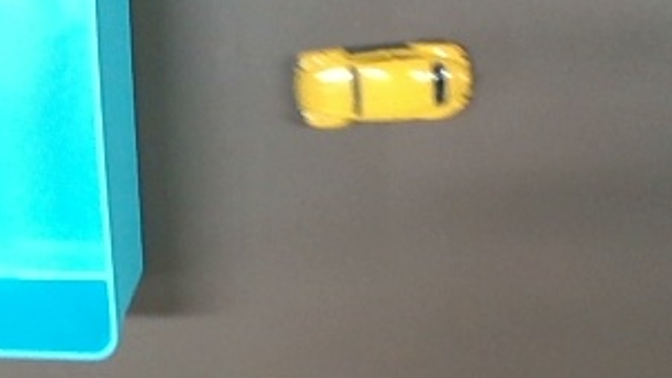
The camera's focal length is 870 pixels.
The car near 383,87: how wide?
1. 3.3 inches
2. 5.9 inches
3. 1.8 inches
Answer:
3. 1.8 inches
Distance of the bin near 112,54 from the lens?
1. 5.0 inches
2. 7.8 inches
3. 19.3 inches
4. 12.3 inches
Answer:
3. 19.3 inches
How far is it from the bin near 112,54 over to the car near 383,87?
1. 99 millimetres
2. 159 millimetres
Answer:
2. 159 millimetres
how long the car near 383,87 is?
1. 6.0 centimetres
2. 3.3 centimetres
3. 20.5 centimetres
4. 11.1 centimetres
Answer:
4. 11.1 centimetres
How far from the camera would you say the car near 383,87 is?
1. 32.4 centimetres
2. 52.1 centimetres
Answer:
2. 52.1 centimetres
